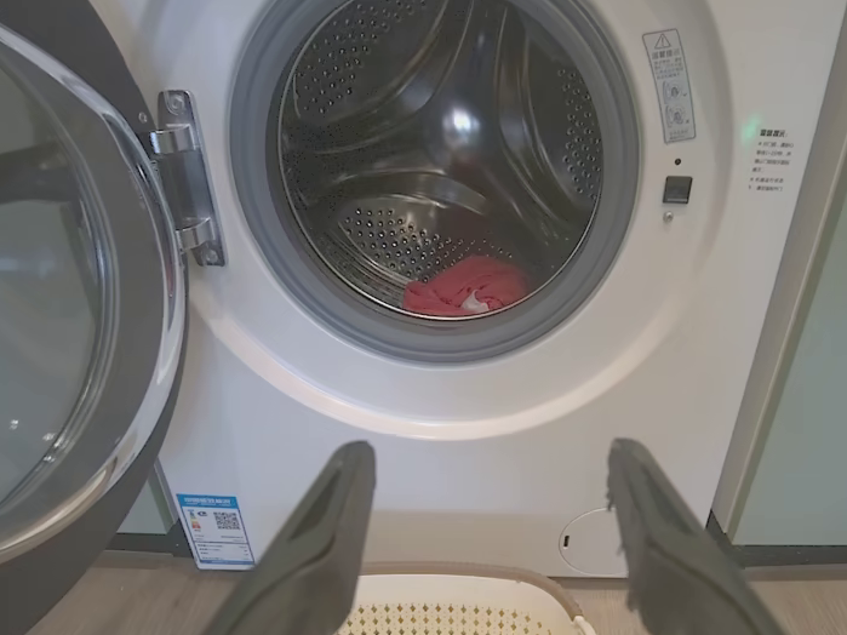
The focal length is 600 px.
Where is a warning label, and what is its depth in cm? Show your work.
Pixel: (669, 83)
Opposite edges: (660, 31), (683, 141)
Size in the image = sqrt((683 - 660)^2 + (141 - 31)^2) = 112 px
True size: about 8.1 cm
Depth = focal length * true size / size in the image = 600 * 8.1 / 112 = 43.4 cm
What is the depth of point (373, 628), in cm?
59.0
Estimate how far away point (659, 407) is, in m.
0.59
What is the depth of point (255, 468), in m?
0.63
